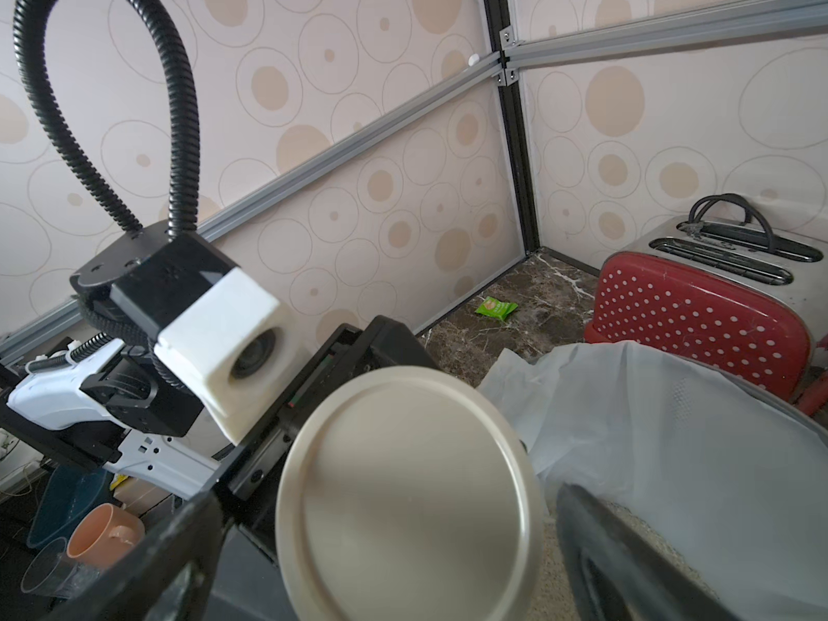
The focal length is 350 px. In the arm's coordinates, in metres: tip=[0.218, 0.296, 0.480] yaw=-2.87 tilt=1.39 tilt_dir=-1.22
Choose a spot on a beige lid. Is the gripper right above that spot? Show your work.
Beige lid: pixel (409, 503)
Spot straight below the gripper: (410, 533)
Error right in the image: about 0.001 m
Error up in the image: about 0.007 m
Image right, in the arm's axes = (cos(yaw), sin(yaw)) = (cos(-2.87), sin(-2.87)) = (-0.963, -0.268)
Image up, in the arm's axes = (-sin(yaw), cos(yaw)) = (0.268, -0.963)
Move = error right * image right + error up * image up = 0.001 * (-0.963, -0.268) + 0.007 * (0.268, -0.963) = (0.001, -0.007) m
Target = tip + move = (0.218, 0.296) + (0.001, -0.007) = (0.219, 0.289) m
Length of the move = sqrt(0.001^2 + (-0.007)^2) = 0.007 m
Lined up (within 0.02 m)? 0.007 < 0.02, so yes
